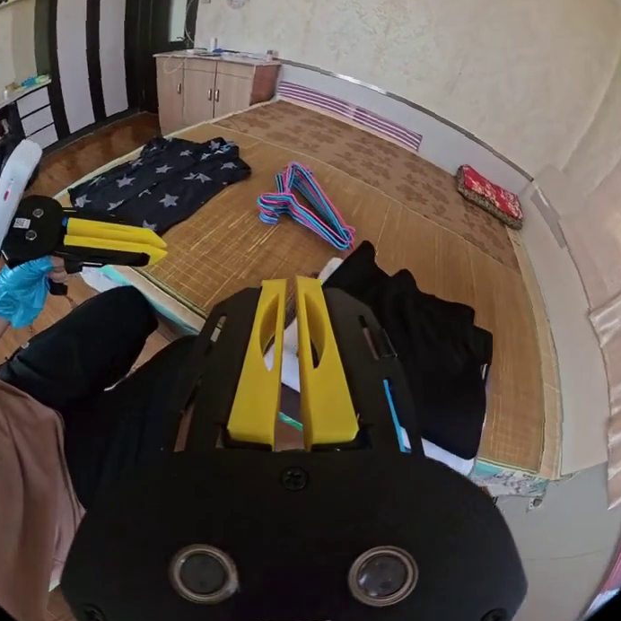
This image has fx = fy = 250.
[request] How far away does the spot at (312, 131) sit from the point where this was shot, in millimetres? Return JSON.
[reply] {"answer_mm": 1166}
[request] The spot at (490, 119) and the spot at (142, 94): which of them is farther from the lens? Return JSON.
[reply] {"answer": "spot at (142, 94)"}
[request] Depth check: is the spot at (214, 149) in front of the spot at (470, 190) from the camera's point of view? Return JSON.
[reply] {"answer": true}
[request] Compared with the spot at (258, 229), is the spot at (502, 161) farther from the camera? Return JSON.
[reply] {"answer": true}
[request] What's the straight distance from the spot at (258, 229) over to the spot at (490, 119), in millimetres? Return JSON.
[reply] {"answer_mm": 1618}
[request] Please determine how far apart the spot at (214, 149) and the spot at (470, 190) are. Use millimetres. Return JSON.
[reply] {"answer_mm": 1352}
